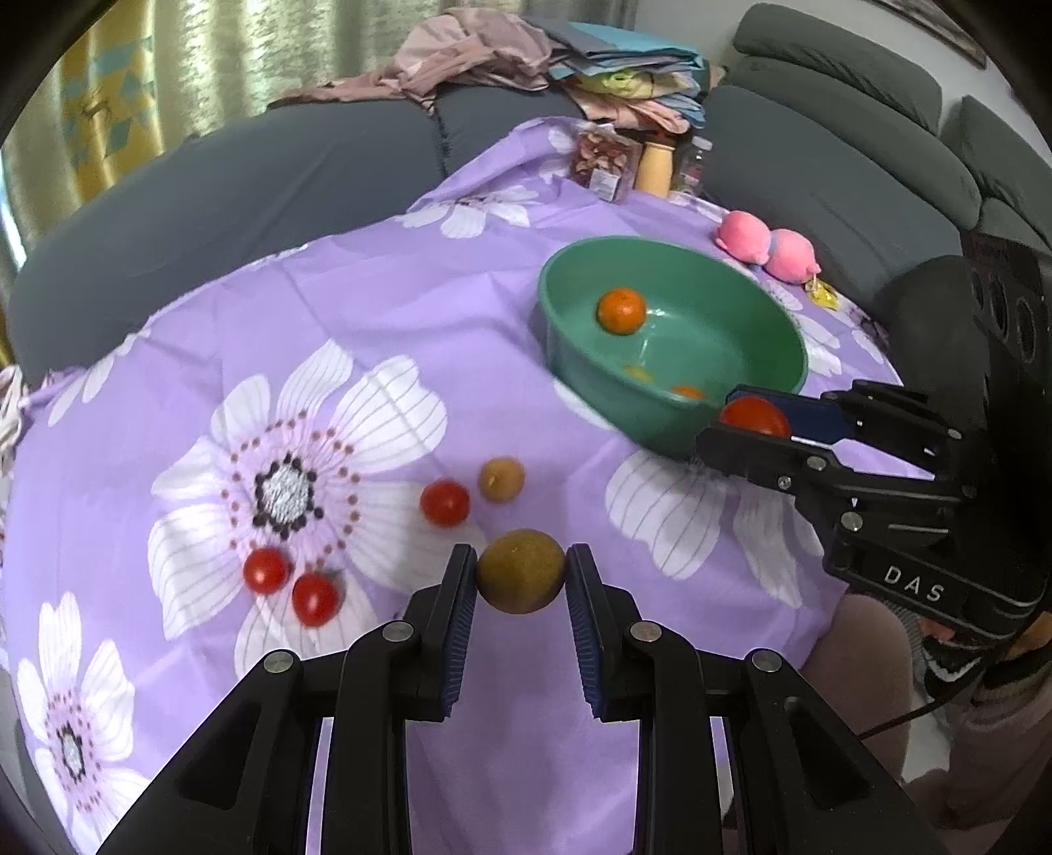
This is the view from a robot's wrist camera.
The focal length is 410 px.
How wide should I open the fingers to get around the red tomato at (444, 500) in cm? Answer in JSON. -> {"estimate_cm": 2.8}
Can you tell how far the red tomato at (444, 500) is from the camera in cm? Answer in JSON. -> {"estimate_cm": 21.9}
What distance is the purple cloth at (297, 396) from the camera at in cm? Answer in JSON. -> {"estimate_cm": 24.8}
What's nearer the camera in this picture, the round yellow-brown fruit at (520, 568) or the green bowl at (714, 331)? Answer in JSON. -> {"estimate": "round yellow-brown fruit"}
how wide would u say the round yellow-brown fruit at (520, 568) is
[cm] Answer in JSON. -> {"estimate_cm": 2.4}
